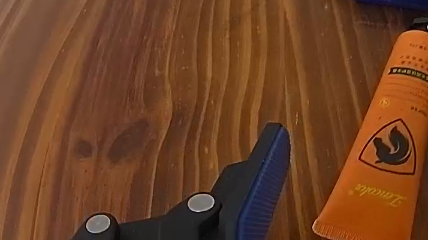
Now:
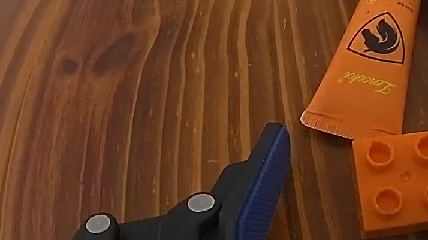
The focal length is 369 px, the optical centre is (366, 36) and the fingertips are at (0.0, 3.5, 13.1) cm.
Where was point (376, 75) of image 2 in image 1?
[386, 188]
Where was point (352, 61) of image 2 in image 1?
[363, 172]
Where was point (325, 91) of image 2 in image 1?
[336, 203]
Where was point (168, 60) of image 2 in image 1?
[182, 153]
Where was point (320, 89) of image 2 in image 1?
[331, 200]
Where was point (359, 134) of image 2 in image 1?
out of view
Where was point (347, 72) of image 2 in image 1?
[358, 184]
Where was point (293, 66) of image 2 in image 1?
[305, 168]
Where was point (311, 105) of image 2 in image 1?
[322, 215]
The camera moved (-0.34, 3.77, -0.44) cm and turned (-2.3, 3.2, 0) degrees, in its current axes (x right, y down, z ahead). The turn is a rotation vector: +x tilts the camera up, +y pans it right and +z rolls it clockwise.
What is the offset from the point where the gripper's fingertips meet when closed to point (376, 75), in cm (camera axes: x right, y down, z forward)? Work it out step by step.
In image 1: (386, 188)
Lens distortion: too large to triangulate
Depth ≈ 13.9 cm
Right of the camera = (x - centre x) × depth / focal length = (376 - 366) × 13.9 / 369 = 0.4 cm
Down from the camera = (y - centre y) × depth / focal length = (75 - 36) × 13.9 / 369 = 1.5 cm
Offset = (right, down, depth) - fingertips = (0.4, 1.5, 13.9) - (0.0, 3.5, 13.1) = (0.4, -2.0, 0.8) cm
Between the fingers? maybe
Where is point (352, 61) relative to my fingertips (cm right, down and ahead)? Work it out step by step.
In image 1: (363, 172)
Lens distortion: small
Without the rotation = (363, 172) rotated by (2.3, -3.2, 0) degrees = (343, 156)
Disparity in y = 156 - 61 = 95 px
Pixels from centre = 156 - 36 = 120 px
Depth = (focal length × move down - pixels from centre × move ahead) / disparity = (369 × 3.77 - 120 × (-0.44)) / 95 = (1391.13 - (-52.8)) / 95 = 1443.93 / 95 = 15.2 cm
Right of the camera = (x - centre x) × depth / focal length = (352 - 366) × 15.2 / 369 = -0.6 cm
Down from the camera = (y - centre y) × depth / focal length = (61 - 36) × 15.2 / 369 = 1.0 cm
Offset = (right, down, depth) - fingertips = (-0.6, 1.0, 15.2) - (0.0, 3.5, 13.1) = (-0.6, -2.5, 2.1) cm
Between the fingers? no
